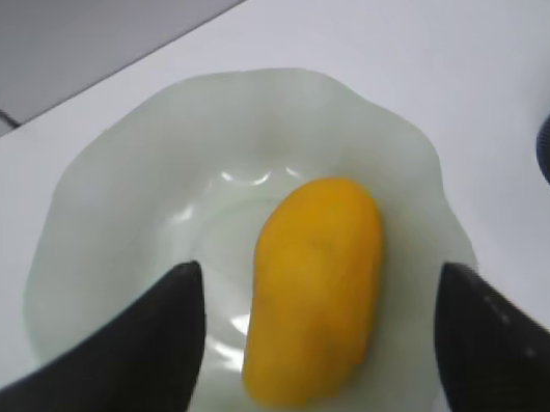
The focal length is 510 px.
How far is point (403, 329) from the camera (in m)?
0.246
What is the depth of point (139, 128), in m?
0.278
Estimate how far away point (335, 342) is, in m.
0.232
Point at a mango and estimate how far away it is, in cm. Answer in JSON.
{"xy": [315, 284], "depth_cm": 23.5}
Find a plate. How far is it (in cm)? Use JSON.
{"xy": [130, 170], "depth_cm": 28.2}
